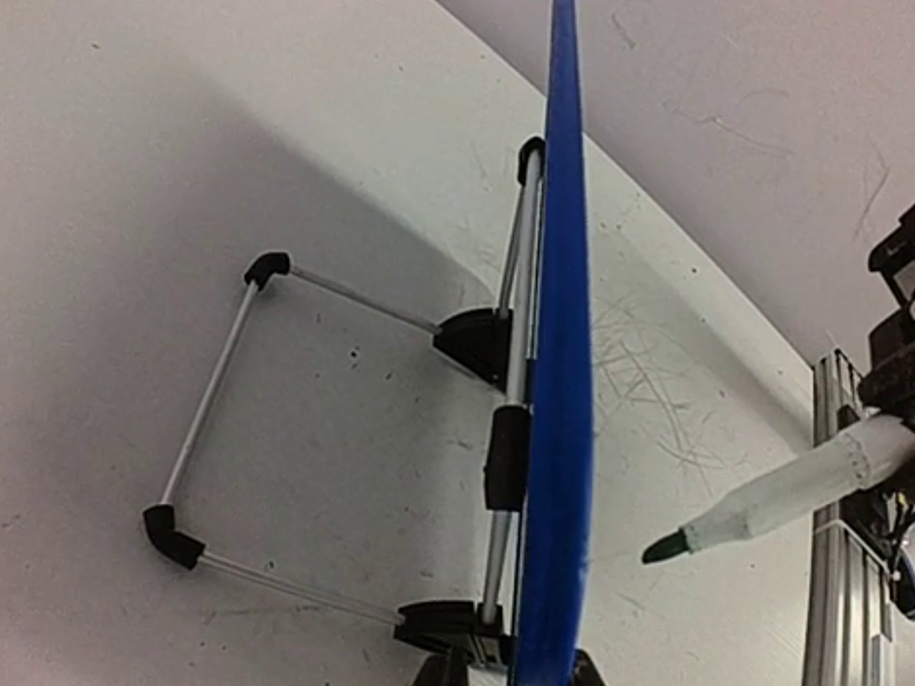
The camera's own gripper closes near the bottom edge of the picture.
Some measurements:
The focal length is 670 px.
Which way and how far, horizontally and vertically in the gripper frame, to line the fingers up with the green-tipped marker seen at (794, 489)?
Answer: Right by 3.9 centimetres, up by 3.0 centimetres
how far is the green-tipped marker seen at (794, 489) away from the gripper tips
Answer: approx 5.0 centimetres
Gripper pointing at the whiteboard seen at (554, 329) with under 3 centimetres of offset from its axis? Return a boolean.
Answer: False
